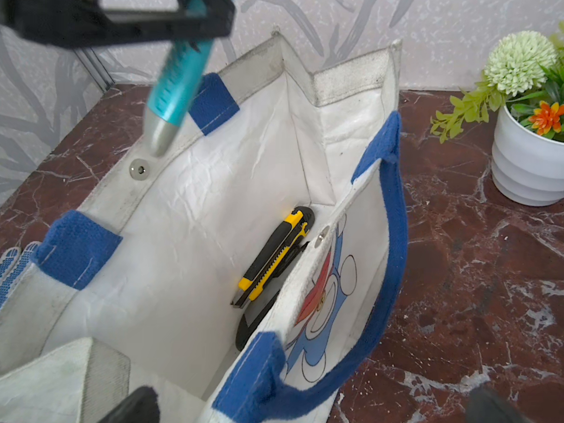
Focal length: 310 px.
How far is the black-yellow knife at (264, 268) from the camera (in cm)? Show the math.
True size ≈ 15.2 cm
Edges: (237, 306), (308, 207)
Size in pixels = sqrt((308 - 237)^2 + (306 - 207)^2) = 122 px
Depth = focal length * true size / size in pixels = 310 * 15.2 / 122 = 38.6 cm
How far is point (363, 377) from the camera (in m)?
0.33
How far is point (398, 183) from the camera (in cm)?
22.3
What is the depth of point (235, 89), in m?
0.27
